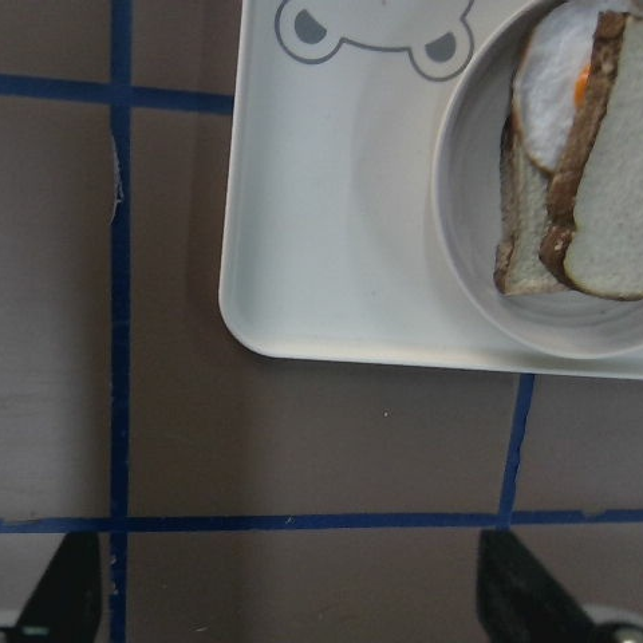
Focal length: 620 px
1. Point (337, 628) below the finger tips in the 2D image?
yes
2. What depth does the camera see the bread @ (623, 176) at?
around 12.0 inches
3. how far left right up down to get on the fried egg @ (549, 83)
right by 5.6 inches, up by 6.3 inches
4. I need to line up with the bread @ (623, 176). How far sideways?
right by 7.0 inches
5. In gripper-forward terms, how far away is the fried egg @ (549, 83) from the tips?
around 6.7 inches
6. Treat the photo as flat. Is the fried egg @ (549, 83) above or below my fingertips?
above
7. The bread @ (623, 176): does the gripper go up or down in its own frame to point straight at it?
up
